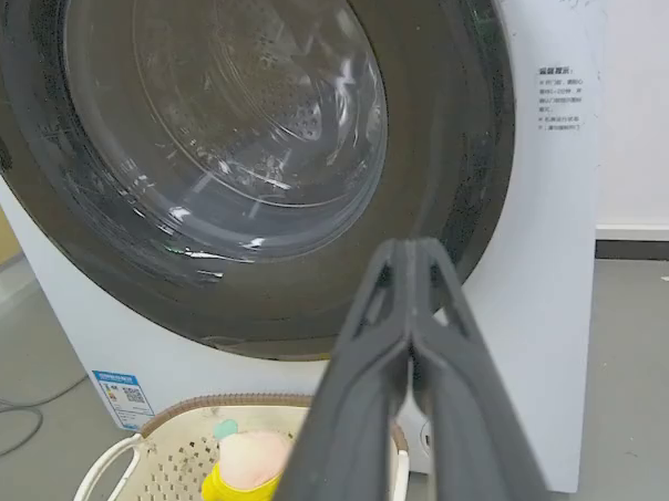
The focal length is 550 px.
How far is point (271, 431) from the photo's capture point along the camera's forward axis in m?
0.581

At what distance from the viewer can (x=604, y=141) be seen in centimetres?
83.0

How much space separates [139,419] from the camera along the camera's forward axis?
0.764 metres

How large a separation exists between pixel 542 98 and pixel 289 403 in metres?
0.415

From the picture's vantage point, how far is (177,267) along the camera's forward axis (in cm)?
55.4

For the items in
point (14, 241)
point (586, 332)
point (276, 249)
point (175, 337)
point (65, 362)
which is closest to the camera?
point (586, 332)

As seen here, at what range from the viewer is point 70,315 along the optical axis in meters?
0.687

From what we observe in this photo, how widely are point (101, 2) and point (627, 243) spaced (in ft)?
2.805

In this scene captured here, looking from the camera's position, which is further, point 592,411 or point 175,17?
point 592,411

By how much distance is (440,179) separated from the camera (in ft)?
1.293

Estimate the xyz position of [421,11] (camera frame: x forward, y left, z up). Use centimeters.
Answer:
(33.1, -5.4, 15.1)

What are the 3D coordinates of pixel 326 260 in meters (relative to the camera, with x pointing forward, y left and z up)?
(0.503, 0.007, -0.009)

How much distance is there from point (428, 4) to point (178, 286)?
362mm

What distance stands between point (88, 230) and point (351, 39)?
12.55 inches

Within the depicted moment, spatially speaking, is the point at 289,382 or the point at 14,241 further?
the point at 14,241

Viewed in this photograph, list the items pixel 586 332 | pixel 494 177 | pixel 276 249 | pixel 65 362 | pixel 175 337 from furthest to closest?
pixel 65 362 > pixel 175 337 > pixel 276 249 > pixel 586 332 > pixel 494 177

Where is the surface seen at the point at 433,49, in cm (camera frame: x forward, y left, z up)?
(34.1, -6.4, 13.1)

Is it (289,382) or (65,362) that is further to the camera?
(65,362)

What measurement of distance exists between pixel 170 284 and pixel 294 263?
12.9cm

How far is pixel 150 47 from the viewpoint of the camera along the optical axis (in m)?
0.498

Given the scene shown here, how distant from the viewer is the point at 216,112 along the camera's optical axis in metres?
0.521

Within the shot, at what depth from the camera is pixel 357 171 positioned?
495 mm

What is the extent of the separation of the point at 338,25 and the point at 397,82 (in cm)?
8.7
